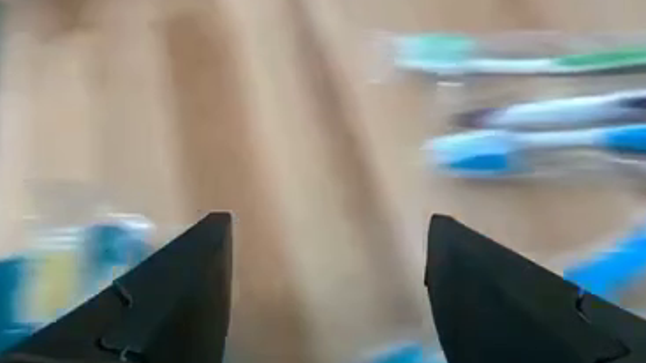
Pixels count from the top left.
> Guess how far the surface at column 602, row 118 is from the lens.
24.1 cm.
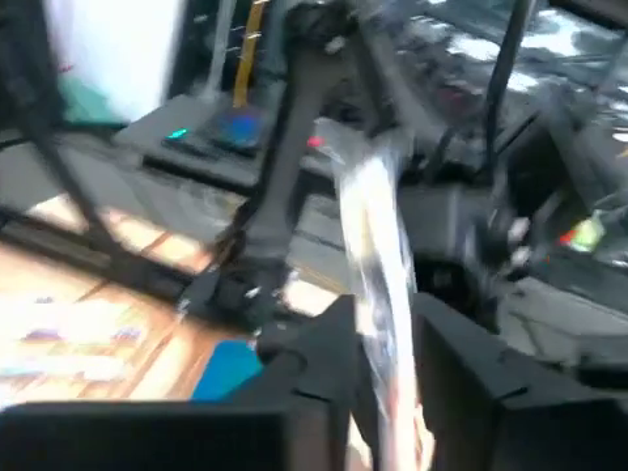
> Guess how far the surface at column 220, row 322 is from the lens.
59.6 cm.
